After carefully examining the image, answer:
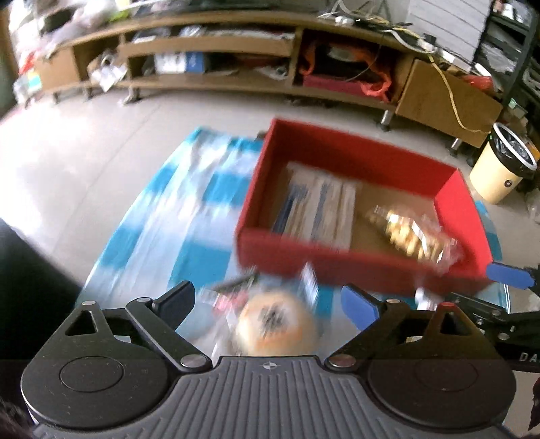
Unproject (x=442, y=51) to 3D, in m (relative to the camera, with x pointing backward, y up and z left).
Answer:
(-0.634, 0.710, -0.691)

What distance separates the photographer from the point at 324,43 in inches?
27.40

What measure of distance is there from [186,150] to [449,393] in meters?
0.383

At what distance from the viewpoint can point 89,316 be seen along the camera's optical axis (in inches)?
2.89

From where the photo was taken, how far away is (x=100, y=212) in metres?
0.601

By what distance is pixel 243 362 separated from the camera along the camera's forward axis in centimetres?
6.1

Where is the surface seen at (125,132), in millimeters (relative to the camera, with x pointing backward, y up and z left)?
(-807, 371, 554)

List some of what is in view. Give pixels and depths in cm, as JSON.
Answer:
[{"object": "glossy sheet", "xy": [189, 202], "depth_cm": 29.1}, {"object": "red box", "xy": [452, 199], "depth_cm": 29.6}]

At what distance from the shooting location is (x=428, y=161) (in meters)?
0.295

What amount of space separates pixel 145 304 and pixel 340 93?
3.007ft

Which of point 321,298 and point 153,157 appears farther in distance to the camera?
point 153,157

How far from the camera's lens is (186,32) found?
652mm

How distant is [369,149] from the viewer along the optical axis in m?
0.302

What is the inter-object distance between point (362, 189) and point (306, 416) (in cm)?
32.2

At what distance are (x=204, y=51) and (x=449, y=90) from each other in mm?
897

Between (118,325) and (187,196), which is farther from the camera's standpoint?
(187,196)

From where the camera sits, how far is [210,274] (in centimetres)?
24.3

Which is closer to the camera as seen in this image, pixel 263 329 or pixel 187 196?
pixel 263 329
